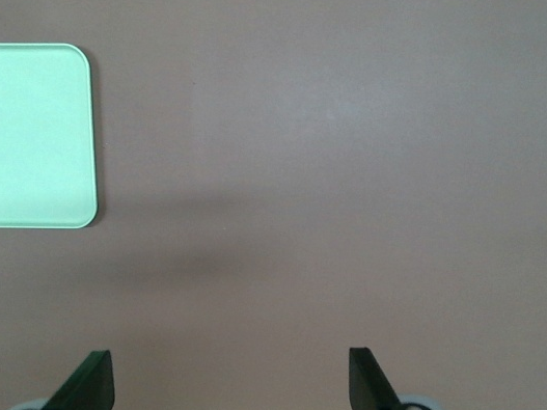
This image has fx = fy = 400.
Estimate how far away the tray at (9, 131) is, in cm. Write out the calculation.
Physical size ≈ 26.8 cm
Opposite edges: (10, 44), (10, 226)
Size in the image = 226 - 44 = 182 px
Depth = focal length * physical size / size in the image = 400 * 26.8 / 182 = 58.9 cm
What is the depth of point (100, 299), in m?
0.63
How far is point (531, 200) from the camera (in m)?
0.59
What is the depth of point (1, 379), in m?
0.65
